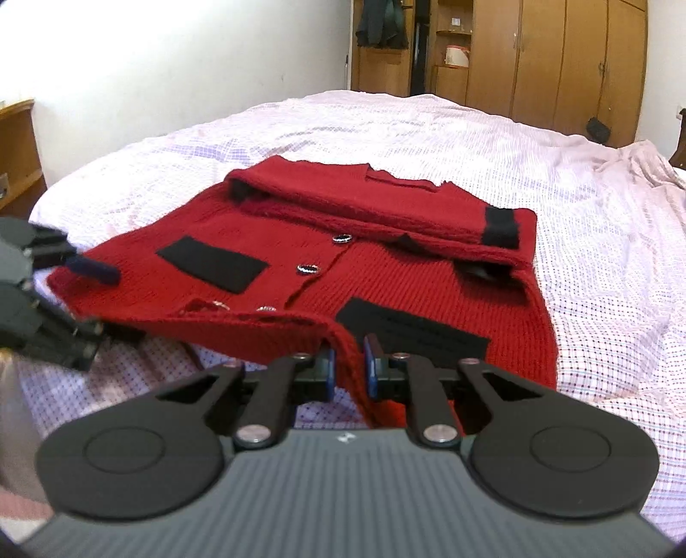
The spot at (242, 17) is how far from the camera? No need to be exact. -> 1758 mm
Am I right that the spot at (359, 203) is closer to the camera than the bed @ (600, 180), or not? Yes or no? -> yes
what is distance of the spot at (262, 132) to the camera
No need to be exact. -> 746 mm
Farther one, the spot at (486, 17) or the spot at (386, 53)? -> the spot at (386, 53)
Work out how far the spot at (216, 237) is from the camera's viewpoint. No need to be exact. -> 331 mm
What depth would a depth sensor at the camera report for the spot at (349, 235)? No need to be exact. -> 336 mm
How long would a straight line from the bed @ (600, 180) to the spot at (262, 132) be? No need to be exact. -> 873 mm
